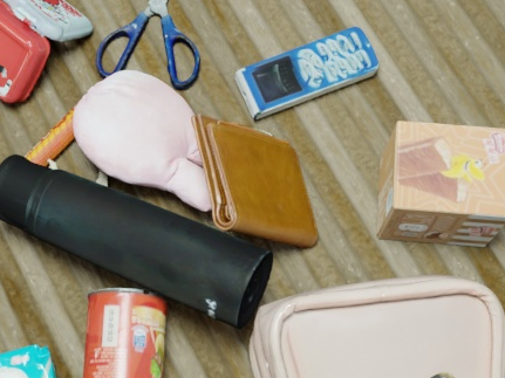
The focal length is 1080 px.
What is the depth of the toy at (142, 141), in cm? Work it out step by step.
Edges: (87, 91), (212, 210)
True size ≈ 15.3 cm
Apparent size = √((212 - 87)² + (210 - 91)²) = 173 px
Distance from the camera = focal length × true size / apparent size = 1080 × 15.3 / 173 = 95.5 cm
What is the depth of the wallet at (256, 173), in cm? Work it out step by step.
Edges: (195, 116), (313, 246)
True size ≈ 15.0 cm
Apparent size = √((313 - 195)² + (246 - 116)²) = 176 px
Distance from the camera = focal length × true size / apparent size = 1080 × 15.0 / 176 = 92.0 cm
